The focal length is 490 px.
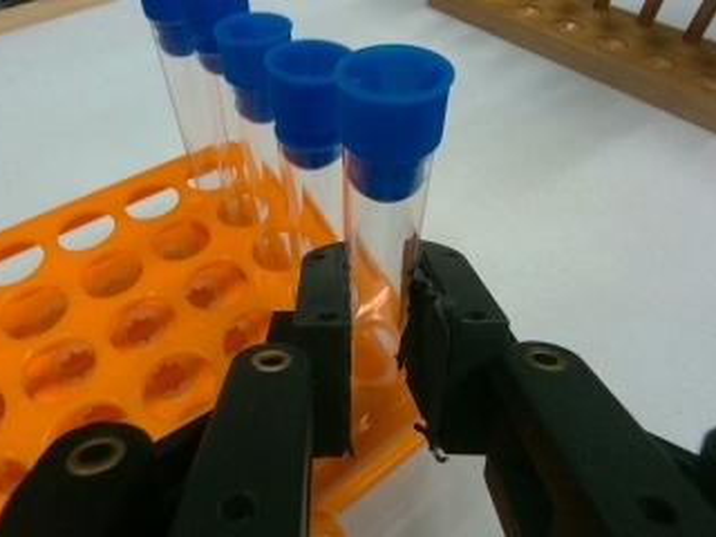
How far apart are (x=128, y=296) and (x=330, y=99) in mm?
95

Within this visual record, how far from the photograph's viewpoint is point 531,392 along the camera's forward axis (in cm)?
6.6

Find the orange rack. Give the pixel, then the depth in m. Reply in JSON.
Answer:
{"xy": [27, 370], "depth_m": 0.120}

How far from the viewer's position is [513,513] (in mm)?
67

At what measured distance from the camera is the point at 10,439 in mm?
107

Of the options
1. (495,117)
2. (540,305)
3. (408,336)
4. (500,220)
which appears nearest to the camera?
(408,336)

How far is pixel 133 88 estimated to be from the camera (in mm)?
289

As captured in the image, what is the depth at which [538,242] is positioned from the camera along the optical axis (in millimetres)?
218

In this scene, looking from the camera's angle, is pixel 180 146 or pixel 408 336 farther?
pixel 180 146

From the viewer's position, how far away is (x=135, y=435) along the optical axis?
0.06 meters

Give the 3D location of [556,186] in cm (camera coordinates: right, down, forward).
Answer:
(9.6, -4.0, 24.2)

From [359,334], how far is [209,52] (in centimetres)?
7.6

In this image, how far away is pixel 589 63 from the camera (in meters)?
0.30

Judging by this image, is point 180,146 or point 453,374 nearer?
point 453,374

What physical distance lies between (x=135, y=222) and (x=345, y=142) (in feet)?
0.36

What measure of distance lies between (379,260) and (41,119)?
10.81 inches

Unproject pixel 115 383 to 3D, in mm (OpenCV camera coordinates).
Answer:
(-61, 29, 118)

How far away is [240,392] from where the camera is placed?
6.4 cm
